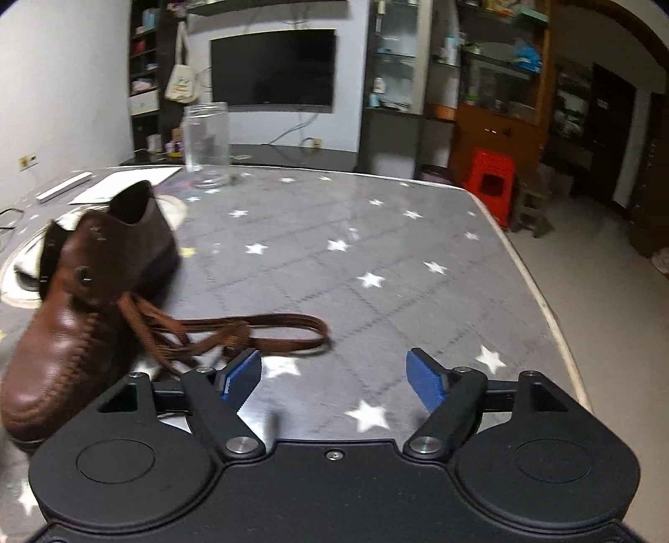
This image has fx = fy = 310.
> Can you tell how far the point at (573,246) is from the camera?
That's 2.004m.
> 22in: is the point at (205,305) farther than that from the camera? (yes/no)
No
